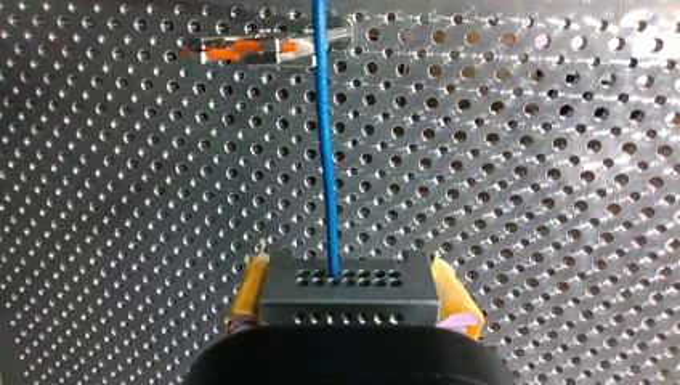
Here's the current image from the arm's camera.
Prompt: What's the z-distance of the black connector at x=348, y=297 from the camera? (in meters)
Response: I'd estimate 0.107 m.

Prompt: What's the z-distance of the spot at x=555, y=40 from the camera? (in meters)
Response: I'd estimate 0.282 m.

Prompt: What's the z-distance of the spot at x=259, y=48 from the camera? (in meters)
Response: I'd estimate 0.156 m.

